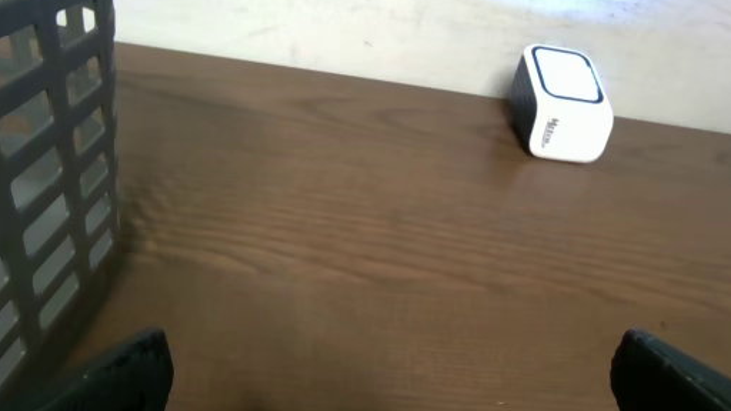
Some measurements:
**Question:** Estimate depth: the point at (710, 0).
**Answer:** 53.2 centimeters

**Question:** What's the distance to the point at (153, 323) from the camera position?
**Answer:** 27.2 centimeters

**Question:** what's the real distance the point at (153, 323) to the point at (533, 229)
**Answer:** 29.6 centimeters

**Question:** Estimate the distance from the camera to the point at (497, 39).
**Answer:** 56.4 centimeters

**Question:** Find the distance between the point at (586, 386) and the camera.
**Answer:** 27.7 centimeters

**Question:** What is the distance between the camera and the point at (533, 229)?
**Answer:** 39.4 centimeters

